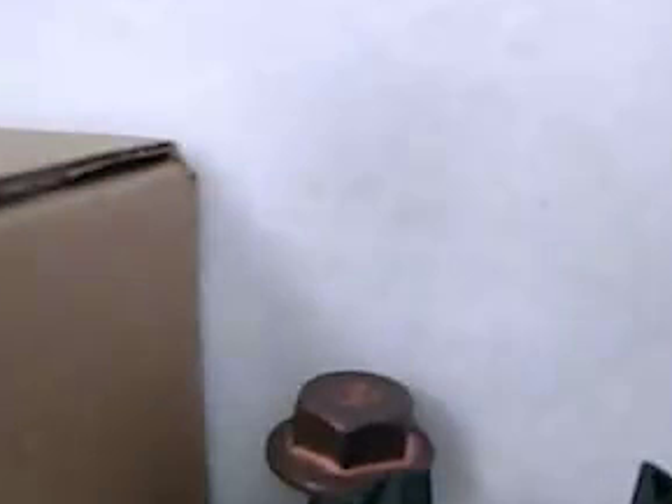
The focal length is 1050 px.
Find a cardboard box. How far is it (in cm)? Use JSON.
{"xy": [31, 254], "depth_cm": 10.6}
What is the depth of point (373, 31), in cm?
12.8
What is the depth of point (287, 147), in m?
0.14
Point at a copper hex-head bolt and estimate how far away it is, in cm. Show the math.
Position in the image: (352, 433)
Endpoints: (267, 452), (412, 410)
Apparent size = √((412 - 267)² + (452 - 410)²) = 151 px
True size ≈ 2.0 cm
Depth = focal length · true size / apparent size = 1050 · 2.0 / 151 = 13.9 cm
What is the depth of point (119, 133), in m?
0.14
